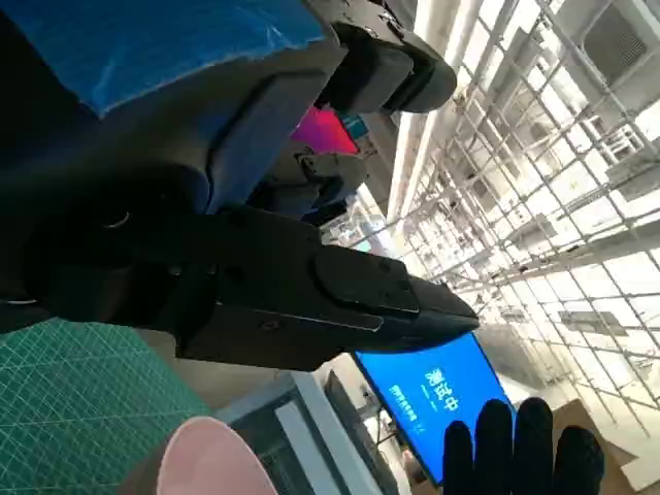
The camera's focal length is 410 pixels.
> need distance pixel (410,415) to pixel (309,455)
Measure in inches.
14.0 in
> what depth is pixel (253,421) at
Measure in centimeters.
101.0 cm
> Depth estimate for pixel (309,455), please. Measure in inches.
35.9 in
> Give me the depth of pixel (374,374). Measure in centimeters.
113.8 cm
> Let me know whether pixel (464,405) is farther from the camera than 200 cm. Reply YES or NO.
NO
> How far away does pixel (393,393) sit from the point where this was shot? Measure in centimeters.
113.8 cm
